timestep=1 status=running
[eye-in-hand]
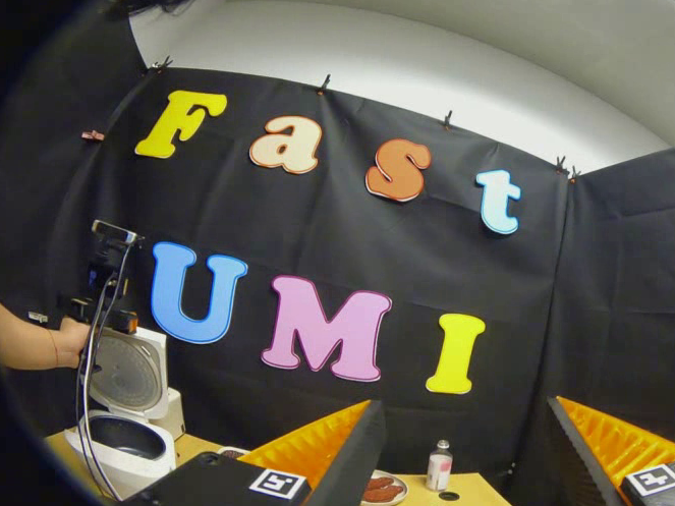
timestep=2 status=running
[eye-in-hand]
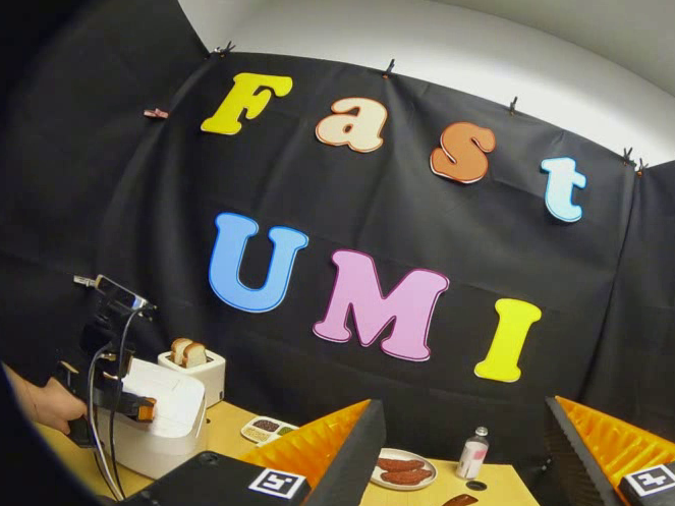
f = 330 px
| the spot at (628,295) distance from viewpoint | 756 mm. |
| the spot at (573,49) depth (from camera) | 1347 mm. |
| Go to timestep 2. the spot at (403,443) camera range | 859 mm. |
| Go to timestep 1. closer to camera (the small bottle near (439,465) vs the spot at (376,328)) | The small bottle near (439,465). |
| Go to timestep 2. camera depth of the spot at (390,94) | 1085 mm. |
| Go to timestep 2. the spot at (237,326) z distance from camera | 999 mm. |
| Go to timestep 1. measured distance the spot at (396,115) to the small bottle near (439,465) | 1347 mm. |
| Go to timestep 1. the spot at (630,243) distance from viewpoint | 760 mm. |
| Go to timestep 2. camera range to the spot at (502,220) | 953 mm. |
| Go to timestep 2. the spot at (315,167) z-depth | 1053 mm. |
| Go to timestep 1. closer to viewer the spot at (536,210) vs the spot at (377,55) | The spot at (536,210). |
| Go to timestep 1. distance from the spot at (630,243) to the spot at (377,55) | 1516 mm. |
